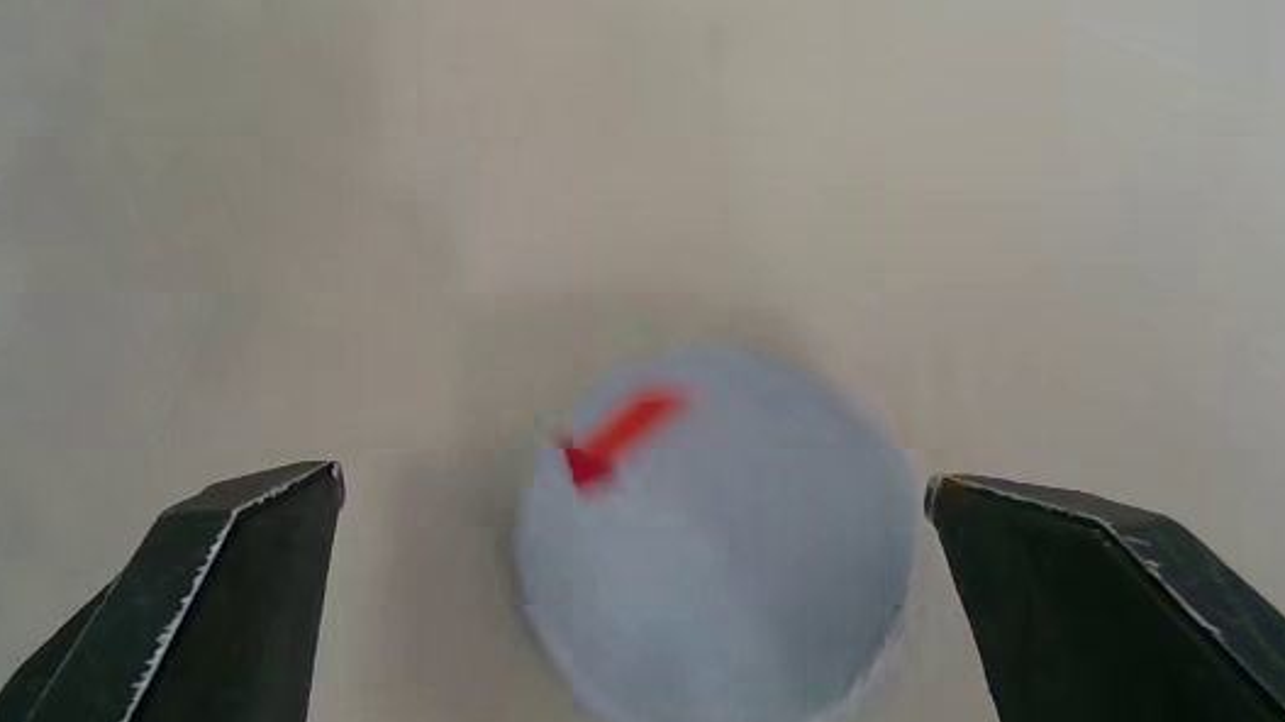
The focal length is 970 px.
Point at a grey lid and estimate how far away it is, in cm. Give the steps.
Pixel: (720, 584)
Endpoints: (532, 476), (901, 623)
Apparent size = sqrt((901 - 532)^2 + (623 - 476)^2) = 397 px
True size: about 4.7 cm
Distance = focal length * true size / apparent size = 970 * 4.7 / 397 = 11.5 cm
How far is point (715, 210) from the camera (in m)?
0.133
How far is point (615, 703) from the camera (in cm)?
11.0
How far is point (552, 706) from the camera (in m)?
0.109
